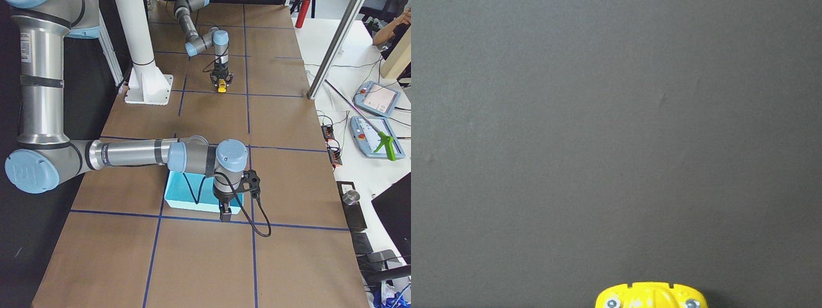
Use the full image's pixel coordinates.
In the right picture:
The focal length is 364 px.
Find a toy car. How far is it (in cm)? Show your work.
Pixel: (650, 307)
Opposite edges: (594, 303), (707, 303)
Apparent span = 707 - 594 = 113 px
Real span ≈ 4.6 cm
Distance from the camera = focal length · real span / apparent span = 364 · 4.6 / 113 = 14.8 cm
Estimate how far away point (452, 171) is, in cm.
18.9
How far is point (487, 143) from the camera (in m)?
0.190
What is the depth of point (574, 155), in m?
0.185
